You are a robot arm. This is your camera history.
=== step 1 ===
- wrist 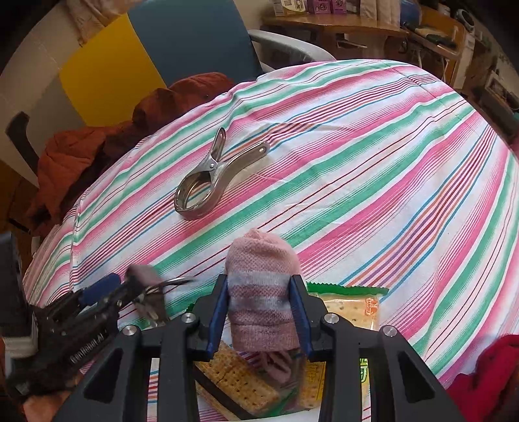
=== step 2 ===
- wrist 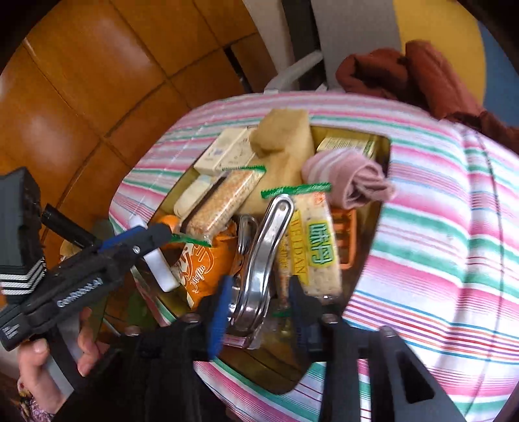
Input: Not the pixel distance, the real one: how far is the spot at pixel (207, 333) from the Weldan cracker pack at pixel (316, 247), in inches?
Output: 3.8
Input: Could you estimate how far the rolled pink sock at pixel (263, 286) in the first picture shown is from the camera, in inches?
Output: 4.2
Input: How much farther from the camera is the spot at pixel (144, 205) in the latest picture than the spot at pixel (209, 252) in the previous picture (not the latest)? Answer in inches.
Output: 8.0
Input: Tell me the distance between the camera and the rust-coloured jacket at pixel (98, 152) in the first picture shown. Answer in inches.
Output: 12.6
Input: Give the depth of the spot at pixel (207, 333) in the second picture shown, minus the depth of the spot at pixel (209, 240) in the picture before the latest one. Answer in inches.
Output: -4.1
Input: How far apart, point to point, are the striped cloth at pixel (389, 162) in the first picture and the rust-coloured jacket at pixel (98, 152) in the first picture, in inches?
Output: 20.8
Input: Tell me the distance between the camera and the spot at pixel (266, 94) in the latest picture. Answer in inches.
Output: 17.6
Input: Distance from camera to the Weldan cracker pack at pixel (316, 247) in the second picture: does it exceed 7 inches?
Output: No
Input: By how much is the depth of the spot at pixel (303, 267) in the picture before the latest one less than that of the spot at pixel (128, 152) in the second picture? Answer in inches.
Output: 19.3
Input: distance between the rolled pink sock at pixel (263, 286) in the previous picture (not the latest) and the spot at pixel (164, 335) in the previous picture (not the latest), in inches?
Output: 2.3
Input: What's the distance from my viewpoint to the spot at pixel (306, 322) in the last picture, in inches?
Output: 3.1
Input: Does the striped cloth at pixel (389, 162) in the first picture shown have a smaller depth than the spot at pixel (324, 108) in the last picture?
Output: Yes
